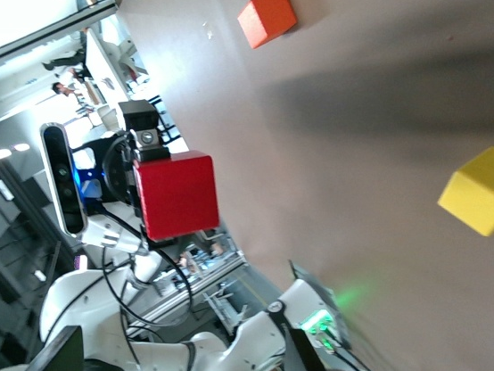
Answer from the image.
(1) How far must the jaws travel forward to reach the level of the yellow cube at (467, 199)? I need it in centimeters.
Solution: 14.2 centimeters
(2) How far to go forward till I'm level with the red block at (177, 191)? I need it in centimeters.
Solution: 7.7 centimeters
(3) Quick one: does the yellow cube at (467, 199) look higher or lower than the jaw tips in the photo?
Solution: higher
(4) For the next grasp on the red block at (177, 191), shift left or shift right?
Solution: left
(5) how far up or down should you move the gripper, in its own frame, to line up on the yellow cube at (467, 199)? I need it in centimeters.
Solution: 5.3 centimeters up
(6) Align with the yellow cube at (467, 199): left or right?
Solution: right
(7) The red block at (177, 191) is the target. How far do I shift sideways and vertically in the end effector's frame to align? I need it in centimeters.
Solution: 1.1 centimeters left and 6.4 centimeters up
